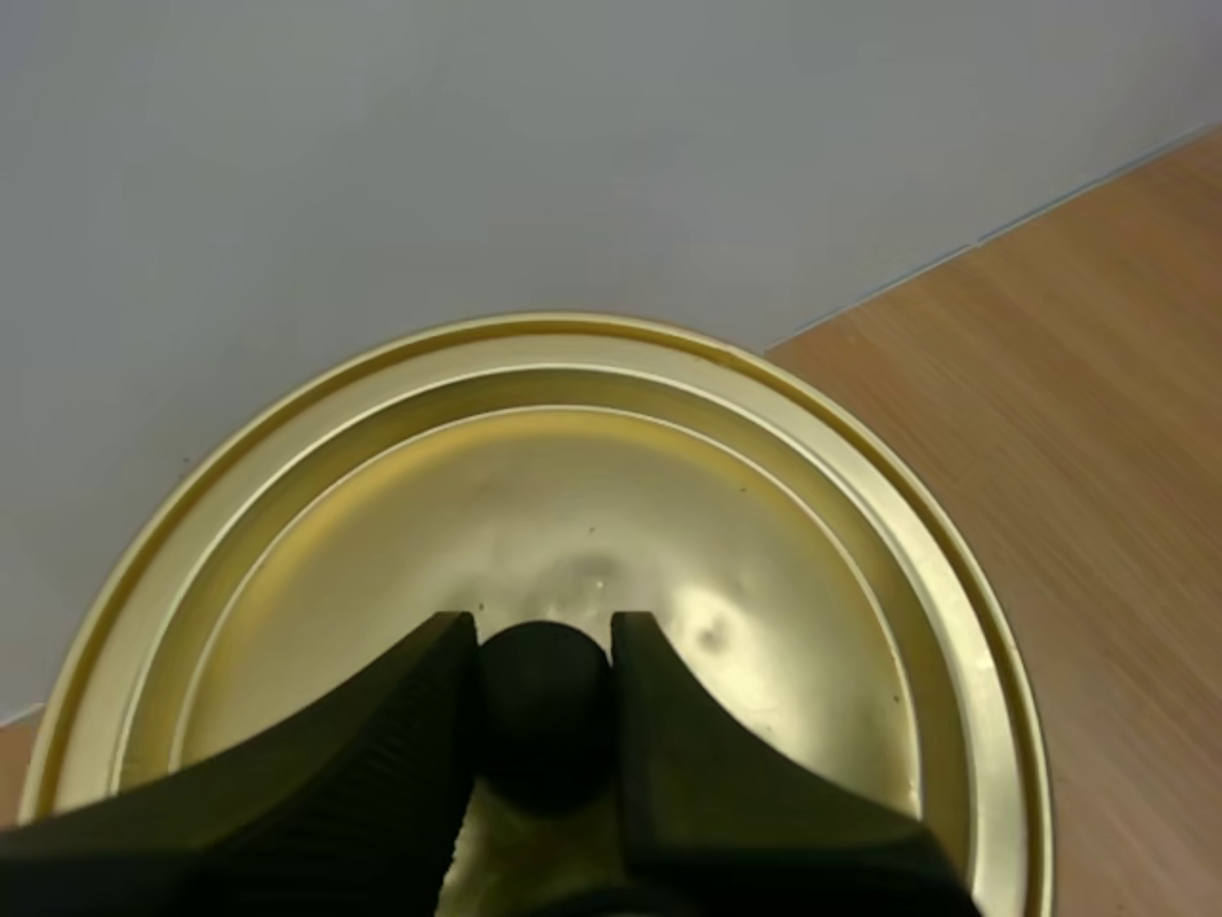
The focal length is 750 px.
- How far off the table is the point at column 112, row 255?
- 169 millimetres.
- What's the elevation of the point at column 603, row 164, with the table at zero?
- 145 millimetres.
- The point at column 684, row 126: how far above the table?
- 147 millimetres.
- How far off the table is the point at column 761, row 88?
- 151 millimetres.
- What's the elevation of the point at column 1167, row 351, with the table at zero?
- 0 millimetres.
